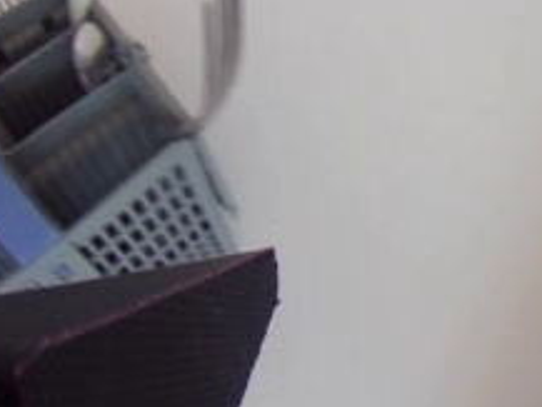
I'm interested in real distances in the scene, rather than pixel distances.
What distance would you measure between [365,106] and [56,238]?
22.5cm

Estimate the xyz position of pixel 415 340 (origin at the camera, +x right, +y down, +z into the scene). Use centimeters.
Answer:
(7.0, 7.1, 27.7)

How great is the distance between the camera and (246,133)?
1.174ft

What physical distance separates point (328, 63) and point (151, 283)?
318mm

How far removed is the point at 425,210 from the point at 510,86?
0.372 ft

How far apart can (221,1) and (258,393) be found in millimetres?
287

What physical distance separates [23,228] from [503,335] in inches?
8.90

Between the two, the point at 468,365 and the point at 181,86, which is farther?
the point at 181,86

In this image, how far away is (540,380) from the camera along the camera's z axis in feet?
0.830

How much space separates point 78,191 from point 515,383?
229 millimetres

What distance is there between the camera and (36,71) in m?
0.268

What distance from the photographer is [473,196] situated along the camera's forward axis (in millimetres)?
311

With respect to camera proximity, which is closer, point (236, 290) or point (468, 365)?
point (236, 290)

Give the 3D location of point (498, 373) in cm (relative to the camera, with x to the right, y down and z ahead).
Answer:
(10.8, 8.8, 26.0)

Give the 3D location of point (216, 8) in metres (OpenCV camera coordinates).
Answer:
(-0.046, -0.145, 0.415)

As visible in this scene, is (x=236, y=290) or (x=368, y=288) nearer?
(x=236, y=290)

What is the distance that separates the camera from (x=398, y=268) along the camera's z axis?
0.298 meters

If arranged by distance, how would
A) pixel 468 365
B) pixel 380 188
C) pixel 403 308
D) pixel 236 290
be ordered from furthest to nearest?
pixel 380 188 → pixel 403 308 → pixel 468 365 → pixel 236 290

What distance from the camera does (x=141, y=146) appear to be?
0.258 m

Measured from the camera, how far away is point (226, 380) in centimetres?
9.6

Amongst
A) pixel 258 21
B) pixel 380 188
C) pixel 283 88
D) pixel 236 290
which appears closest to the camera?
pixel 236 290

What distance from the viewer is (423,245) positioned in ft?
0.990

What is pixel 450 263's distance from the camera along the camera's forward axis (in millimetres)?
294
